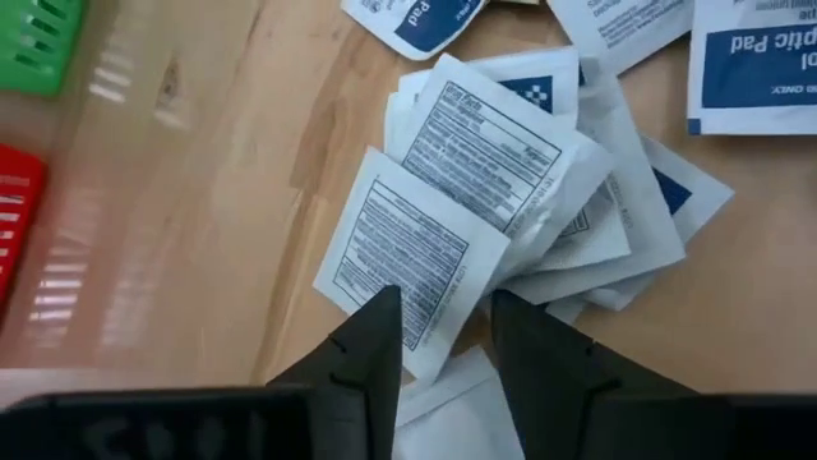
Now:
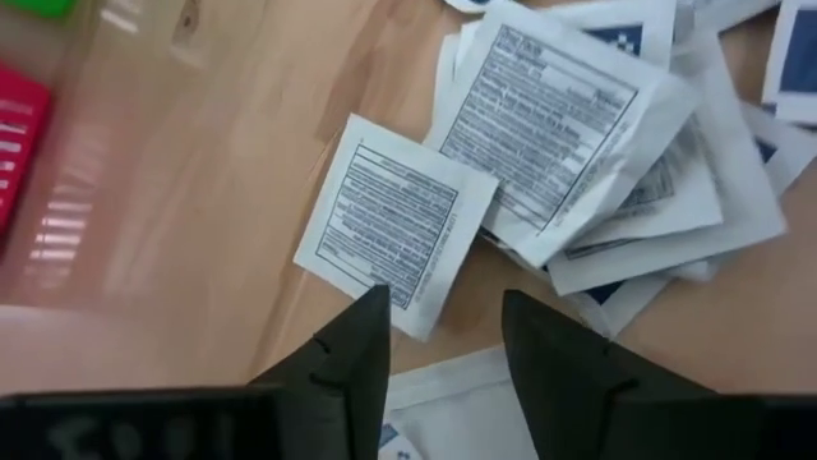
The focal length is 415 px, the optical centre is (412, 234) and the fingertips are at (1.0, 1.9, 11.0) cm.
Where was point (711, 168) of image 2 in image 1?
[623, 208]
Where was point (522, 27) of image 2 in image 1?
[464, 84]
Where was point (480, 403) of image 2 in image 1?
[460, 413]
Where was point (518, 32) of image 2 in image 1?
[461, 88]
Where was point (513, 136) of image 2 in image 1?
[453, 181]
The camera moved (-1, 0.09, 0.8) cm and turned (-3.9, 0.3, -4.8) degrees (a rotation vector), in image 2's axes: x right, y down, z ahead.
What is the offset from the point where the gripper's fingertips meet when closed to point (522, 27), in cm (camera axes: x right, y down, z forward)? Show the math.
In image 1: (464, 84)
Lens distortion: small
With the camera's turn undone = (464, 84) rotated by (3.9, -0.3, 4.8) degrees = (477, 56)
Shift in x = 477 - 522 = -45 px
Pixels from centre = 477 - 412 = 65 px
Depth = (focal length × move right - pixels from centre × move ahead) / shift = (415 × (-1) - 65 × 0.8) / (-45) = (-415 - 52) / (-45) = -467 / (-45) = 10.4 cm
Right of the camera = (x - centre x) × depth / focal length = (522 - 412) × 10.4 / 415 = 2.8 cm
Down from the camera = (y - centre y) × depth / focal length = (27 - 234) × 10.4 / 415 = -5.2 cm
From the fingertips = (right, down, depth) - fingertips = (2.8, -5.2, 10.4) - (1.0, 1.9, 11.0) = (1.8, -7.1, -0.6) cm
Between the fingers? no
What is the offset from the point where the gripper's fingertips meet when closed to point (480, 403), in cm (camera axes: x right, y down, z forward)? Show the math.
In image 1: (460, 413)
Lens distortion: small
With the camera's turn undone = (460, 413) rotated by (3.9, -0.3, 4.8) degrees = (443, 384)
Shift in x = 443 - 480 = -37 px
Pixels from centre = 443 - 412 = 31 px
Depth = (focal length × move right - pixels from centre × move ahead) / shift = (415 × (-1) - 31 × 0.8) / (-37) = (-415 - 24.8) / (-37) = -439.8 / (-37) = 11.9 cm
Right of the camera = (x - centre x) × depth / focal length = (480 - 412) × 11.9 / 415 = 1.9 cm
Down from the camera = (y - centre y) × depth / focal length = (403 - 234) × 11.9 / 415 = 4.8 cm
From the fingertips = (right, down, depth) - fingertips = (1.9, 4.8, 11.9) - (1.0, 1.9, 11.0) = (0.9, 2.9, 0.9) cm
Between the fingers? no
